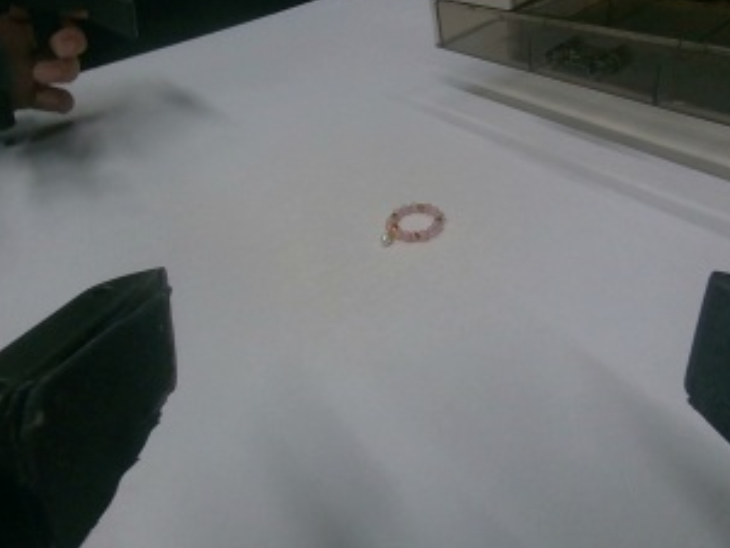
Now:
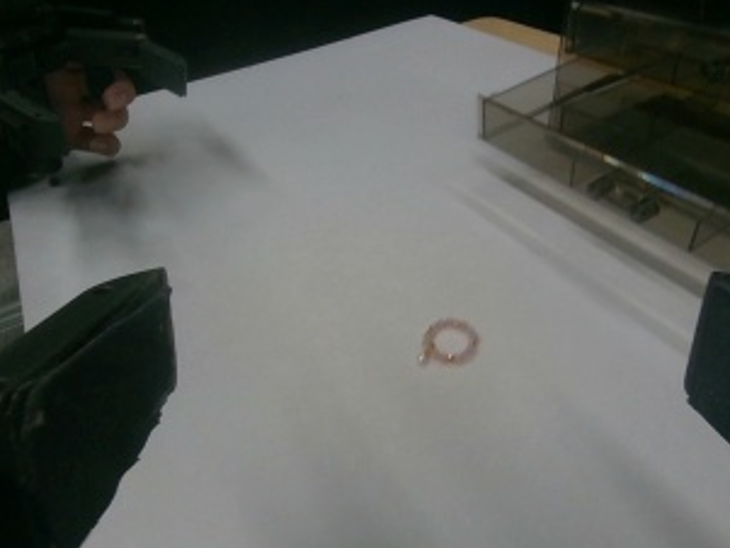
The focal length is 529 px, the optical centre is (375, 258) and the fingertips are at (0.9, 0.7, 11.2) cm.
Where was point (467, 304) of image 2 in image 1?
[431, 191]
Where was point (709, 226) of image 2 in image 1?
[674, 68]
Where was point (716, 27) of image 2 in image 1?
out of view
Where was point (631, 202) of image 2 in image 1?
[589, 61]
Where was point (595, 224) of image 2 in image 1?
[562, 115]
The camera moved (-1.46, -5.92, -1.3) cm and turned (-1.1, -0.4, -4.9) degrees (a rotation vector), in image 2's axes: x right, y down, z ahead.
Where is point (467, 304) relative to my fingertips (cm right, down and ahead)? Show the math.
Same point in image 1: (431, 191)
Lens distortion: small
With the camera's turn undone = (431, 191) rotated by (1.1, 0.4, 4.9) degrees = (441, 186)
Disparity in y = 186 - 304 = -118 px
Pixels from centre = 186 - 258 = -72 px
Depth = (focal length · move down - pixels from centre · move ahead) / disparity = (529 · (-5.92) - (-72) · (-1.3)) / (-118) = (-3131.68 - 93.6) / (-118) = -3225.28 / (-118) = 27.3 cm
Right of the camera = (x - centre x) · depth / focal length = (467 - 375) · 27.3 / 529 = 4.7 cm
Down from the camera = (y - centre y) · depth / focal length = (304 - 258) · 27.3 / 529 = 2.4 cm
From the fingertips = (right, down, depth) - fingertips = (4.7, 2.4, 27.3) - (0.9, 0.7, 11.2) = (3.8, 1.7, 16.1) cm
Between the fingers? no
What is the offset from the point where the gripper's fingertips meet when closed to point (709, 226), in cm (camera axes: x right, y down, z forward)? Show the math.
Same point in image 1: (674, 68)
Lens distortion: small
With the camera's turn undone = (674, 68) rotated by (1.1, 0.4, 4.9) degrees = (697, 82)
Disparity in y = 82 - 226 = -144 px
Pixels from centre = 82 - 258 = -176 px
Depth = (focal length · move down - pixels from centre · move ahead) / disparity = (529 · (-5.92) - (-176) · (-1.3)) / (-144) = (-3131.68 - 228.8) / (-144) = -3360.48 / (-144) = 23.3 cm
Right of the camera ≈ 14.9 cm
Down from the camera ≈ -1.4 cm
From the fingertips = (right, down, depth) - fingertips = (14.9, -1.4, 23.3) - (0.9, 0.7, 11.2) = (14.0, -2.1, 12.1) cm
Between the fingers? no
